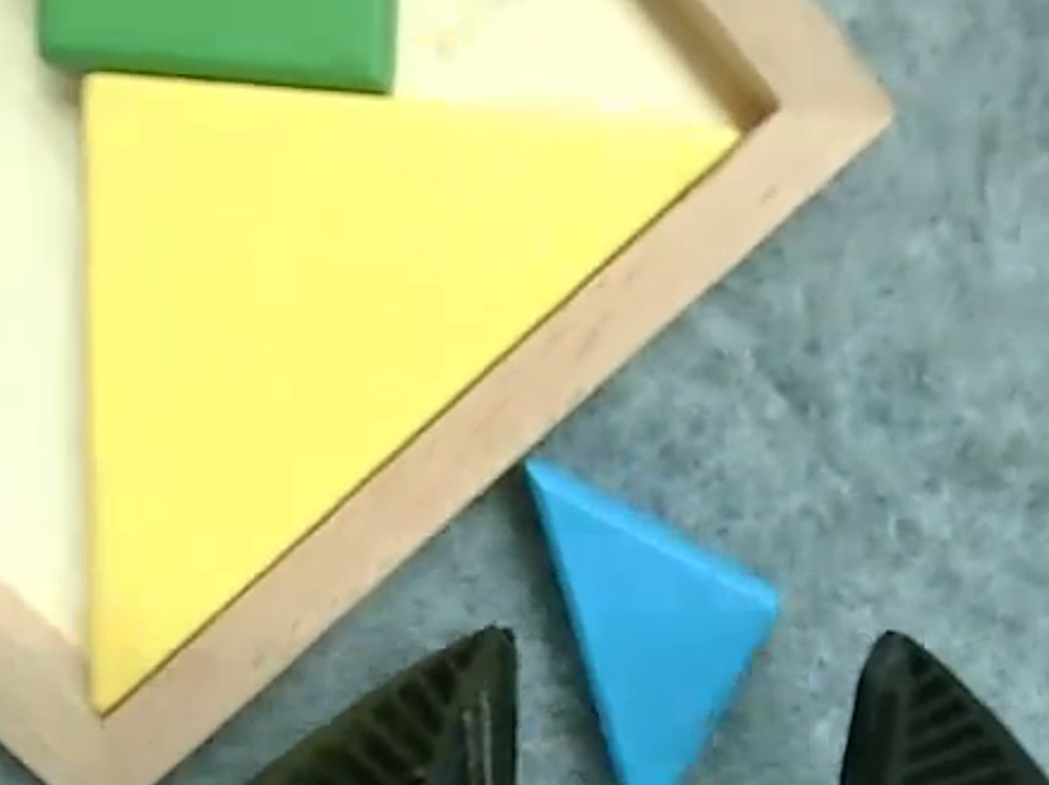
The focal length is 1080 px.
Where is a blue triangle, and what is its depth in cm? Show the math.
Location: (669, 618)
Opposite edges: (583, 648), (774, 591)
Span in pixels = sqrt((774 - 583)**2 + (648 - 591)**2) = 199 px
Actual span ~ 2.3 cm
Depth = focal length * actual span / span in pixels = 1080 * 2.3 / 199 = 12.5 cm
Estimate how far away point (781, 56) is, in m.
0.117
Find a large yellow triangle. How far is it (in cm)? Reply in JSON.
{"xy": [312, 264], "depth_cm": 11.4}
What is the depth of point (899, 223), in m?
0.130
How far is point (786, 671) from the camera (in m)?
0.137
